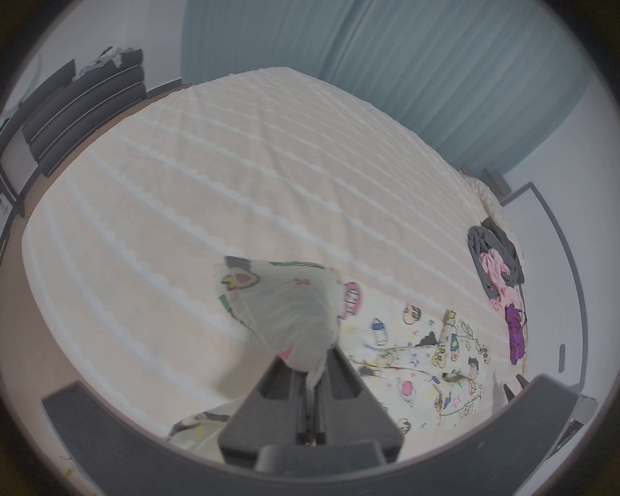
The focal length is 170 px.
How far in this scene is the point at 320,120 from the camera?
1.429ft

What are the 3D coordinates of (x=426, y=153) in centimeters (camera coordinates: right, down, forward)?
(62.1, -50.0, 70.2)

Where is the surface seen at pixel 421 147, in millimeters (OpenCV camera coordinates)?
(599, -536, 709)

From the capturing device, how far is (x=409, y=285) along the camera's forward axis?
269 mm

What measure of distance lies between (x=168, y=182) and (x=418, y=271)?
18.34 inches

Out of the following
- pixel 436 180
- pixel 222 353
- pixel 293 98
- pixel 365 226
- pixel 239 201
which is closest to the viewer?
pixel 222 353

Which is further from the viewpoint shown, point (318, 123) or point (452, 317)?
point (318, 123)

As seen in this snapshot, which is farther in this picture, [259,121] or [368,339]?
[259,121]

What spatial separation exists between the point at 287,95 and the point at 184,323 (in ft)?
2.327

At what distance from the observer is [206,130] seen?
0.899ft

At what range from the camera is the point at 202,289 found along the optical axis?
0.547 feet

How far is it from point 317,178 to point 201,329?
0.299m

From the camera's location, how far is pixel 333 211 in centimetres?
28.0

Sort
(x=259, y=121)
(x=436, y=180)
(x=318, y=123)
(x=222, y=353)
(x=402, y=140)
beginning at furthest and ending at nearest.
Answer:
(x=402, y=140)
(x=436, y=180)
(x=318, y=123)
(x=259, y=121)
(x=222, y=353)

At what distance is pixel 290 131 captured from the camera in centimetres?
35.4

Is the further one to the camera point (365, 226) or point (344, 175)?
point (344, 175)

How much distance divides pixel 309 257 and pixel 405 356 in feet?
0.665

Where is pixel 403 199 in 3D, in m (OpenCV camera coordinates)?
(0.240, -0.125, 0.384)

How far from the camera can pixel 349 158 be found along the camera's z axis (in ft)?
1.242

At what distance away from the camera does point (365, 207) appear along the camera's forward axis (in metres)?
0.314

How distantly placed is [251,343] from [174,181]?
25.7 centimetres

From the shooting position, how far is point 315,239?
0.244 m

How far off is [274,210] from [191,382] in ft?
0.788
